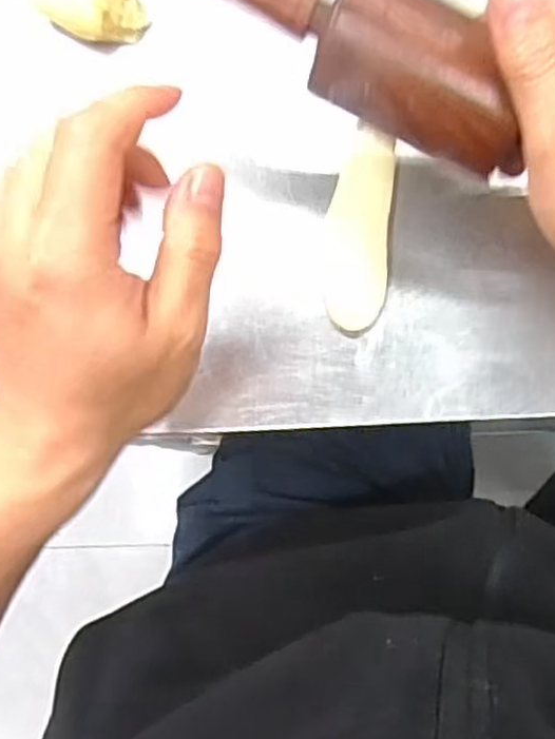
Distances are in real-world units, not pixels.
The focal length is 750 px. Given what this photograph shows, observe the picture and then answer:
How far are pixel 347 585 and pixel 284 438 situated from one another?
0.407ft

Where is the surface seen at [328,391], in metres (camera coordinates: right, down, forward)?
(0.028, 0.013, 0.402)

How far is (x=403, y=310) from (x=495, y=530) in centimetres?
13.0

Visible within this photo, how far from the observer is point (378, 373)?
398mm

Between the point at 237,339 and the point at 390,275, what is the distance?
0.290 ft

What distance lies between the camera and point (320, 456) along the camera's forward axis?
48.1cm

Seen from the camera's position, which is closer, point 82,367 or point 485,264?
point 82,367

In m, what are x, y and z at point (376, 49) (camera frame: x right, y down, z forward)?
(0.040, -0.122, 0.305)

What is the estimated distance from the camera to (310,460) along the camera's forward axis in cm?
48.0

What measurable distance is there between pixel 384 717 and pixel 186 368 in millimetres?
150

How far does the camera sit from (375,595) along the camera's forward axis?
1.218ft

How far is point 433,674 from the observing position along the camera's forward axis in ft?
0.773

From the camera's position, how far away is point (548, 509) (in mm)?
576

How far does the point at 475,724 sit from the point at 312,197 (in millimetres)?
296

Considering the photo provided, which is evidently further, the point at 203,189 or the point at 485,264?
the point at 485,264

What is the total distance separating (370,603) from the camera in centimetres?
37.0

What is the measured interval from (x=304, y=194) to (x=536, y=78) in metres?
0.164

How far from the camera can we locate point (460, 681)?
0.755 ft

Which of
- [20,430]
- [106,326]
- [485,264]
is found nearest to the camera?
[106,326]

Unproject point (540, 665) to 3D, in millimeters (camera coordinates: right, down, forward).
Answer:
(97, 110, 258)

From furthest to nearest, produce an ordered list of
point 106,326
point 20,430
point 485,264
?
point 485,264 > point 20,430 > point 106,326

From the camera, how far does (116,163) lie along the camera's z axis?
0.897 ft
